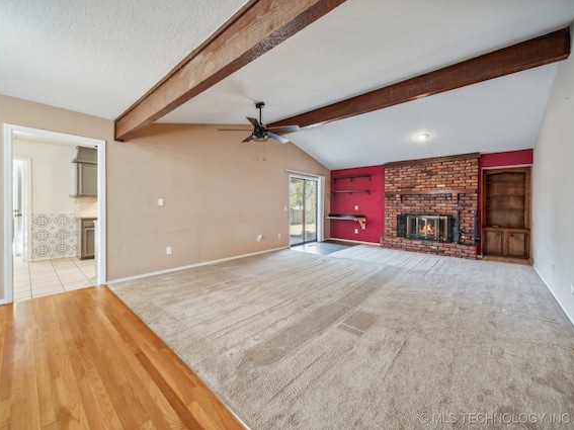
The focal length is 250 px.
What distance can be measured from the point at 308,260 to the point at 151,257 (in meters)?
2.97

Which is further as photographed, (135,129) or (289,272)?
(289,272)

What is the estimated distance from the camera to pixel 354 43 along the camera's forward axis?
2.39 metres

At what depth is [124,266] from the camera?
12.3 ft

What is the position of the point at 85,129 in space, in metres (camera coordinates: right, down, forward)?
(-2.83, -1.20, 3.34)

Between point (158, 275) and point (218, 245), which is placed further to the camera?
point (218, 245)

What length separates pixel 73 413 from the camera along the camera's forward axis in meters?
1.38

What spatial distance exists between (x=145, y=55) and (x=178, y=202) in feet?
8.82

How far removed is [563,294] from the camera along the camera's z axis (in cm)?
290

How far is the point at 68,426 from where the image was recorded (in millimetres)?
1294

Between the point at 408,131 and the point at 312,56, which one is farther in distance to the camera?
the point at 408,131

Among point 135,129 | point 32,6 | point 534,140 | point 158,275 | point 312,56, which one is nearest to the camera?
point 32,6

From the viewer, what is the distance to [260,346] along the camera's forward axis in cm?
207

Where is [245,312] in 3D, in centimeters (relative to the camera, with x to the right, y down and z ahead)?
(-47, 107, 269)

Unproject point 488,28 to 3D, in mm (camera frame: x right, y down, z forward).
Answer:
(1927, -1788, 2421)

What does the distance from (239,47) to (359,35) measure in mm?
1237

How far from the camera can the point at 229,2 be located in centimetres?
157

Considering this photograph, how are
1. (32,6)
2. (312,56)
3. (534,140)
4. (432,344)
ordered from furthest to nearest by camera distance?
(534,140) > (312,56) > (432,344) > (32,6)

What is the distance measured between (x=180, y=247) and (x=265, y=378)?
3.29 m

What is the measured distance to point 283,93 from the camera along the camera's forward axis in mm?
3479

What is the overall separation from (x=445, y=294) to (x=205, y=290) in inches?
128

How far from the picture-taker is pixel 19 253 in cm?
515

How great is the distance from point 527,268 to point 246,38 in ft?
19.6
